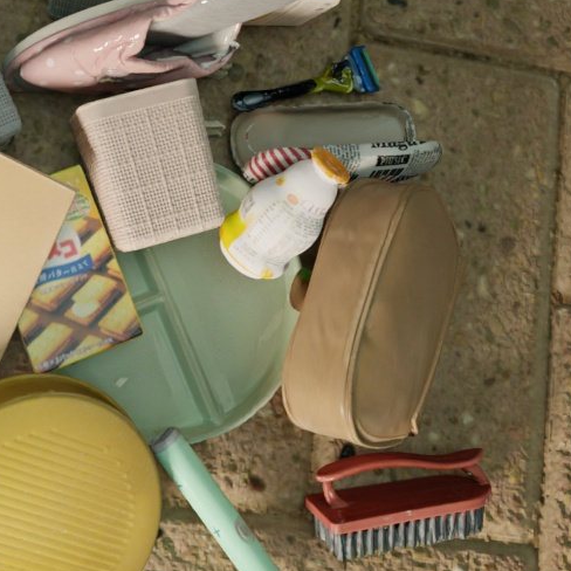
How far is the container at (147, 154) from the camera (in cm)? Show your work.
Edge pixels: (132, 91), (169, 241)
Real span across the line of sight: about 11.7 cm
Apparent span = sqrt((169 - 132)^2 + (241 - 91)^2) = 154 px
Focal length: about 1070 px
Depth = focal length * real span / apparent span = 1070 * 11.7 / 154 = 81.3 cm
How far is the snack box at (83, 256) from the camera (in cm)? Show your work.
Edge pixels: (53, 173), (117, 345)
Real span across the line of sight: about 13.9 cm
Apparent span = sqrt((117 - 53)^2 + (345 - 173)^2) = 184 px
Depth = focal length * real span / apparent span = 1070 * 13.9 / 184 = 80.8 cm
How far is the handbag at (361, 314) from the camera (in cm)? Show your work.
Edge pixels: (417, 181), (343, 442)
Real span across the line of sight: about 21.1 cm
Apparent span = sqrt((417 - 343)^2 + (442 - 181)^2) = 271 px
Depth = focal length * real span / apparent span = 1070 * 21.1 / 271 = 83.3 cm
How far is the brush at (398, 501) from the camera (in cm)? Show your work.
Edge pixels: (309, 512), (488, 480)
Real span across the line of sight: about 14.2 cm
Apparent span = sqrt((488 - 309)^2 + (512 - 480)^2) = 182 px
Depth = focal length * real span / apparent span = 1070 * 14.2 / 182 = 83.5 cm
